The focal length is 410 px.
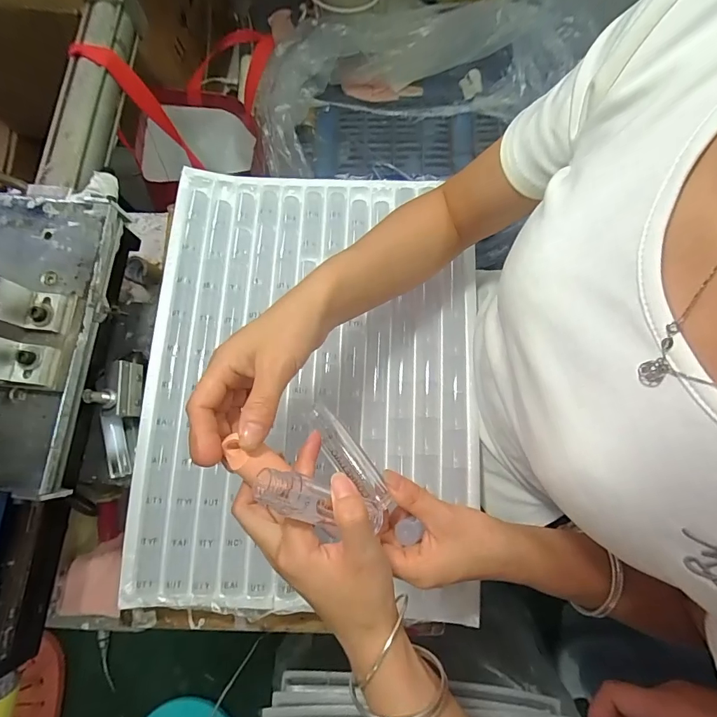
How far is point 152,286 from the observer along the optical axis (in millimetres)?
574

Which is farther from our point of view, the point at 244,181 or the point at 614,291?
the point at 244,181

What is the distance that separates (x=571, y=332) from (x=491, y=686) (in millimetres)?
744

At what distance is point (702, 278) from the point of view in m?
0.16

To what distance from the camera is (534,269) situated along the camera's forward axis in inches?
8.89

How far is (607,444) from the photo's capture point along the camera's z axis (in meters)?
0.20

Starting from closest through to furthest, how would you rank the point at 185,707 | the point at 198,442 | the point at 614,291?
the point at 614,291 → the point at 198,442 → the point at 185,707

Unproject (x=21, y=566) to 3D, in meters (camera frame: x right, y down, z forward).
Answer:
(-0.308, 0.190, 0.370)

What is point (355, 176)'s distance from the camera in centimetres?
81.1

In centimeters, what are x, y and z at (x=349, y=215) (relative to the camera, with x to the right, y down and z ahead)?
(-1.0, -16.5, 46.6)

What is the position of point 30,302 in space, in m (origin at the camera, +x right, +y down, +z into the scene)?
(-0.260, -0.045, 0.321)

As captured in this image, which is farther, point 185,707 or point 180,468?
point 185,707

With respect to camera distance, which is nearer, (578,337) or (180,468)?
(578,337)

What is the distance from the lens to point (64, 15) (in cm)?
63.4

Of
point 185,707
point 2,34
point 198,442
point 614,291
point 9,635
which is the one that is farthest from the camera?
point 185,707

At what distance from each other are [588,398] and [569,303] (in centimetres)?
4.9

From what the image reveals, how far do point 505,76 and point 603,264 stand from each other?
0.80 m

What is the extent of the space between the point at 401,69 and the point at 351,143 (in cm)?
16.3

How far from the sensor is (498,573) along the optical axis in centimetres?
28.2

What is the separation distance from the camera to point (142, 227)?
1.952ft

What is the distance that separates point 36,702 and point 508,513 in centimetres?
124.5

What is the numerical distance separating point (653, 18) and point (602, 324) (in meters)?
0.14

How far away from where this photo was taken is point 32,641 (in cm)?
38.1
